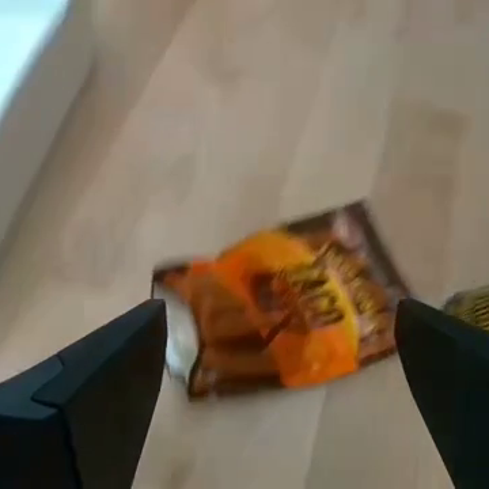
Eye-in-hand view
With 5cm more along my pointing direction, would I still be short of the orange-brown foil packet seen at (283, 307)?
yep
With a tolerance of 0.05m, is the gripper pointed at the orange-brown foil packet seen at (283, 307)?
yep
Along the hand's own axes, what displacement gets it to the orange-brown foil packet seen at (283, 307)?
0.9cm right, then 3.6cm down, then 7.9cm forward
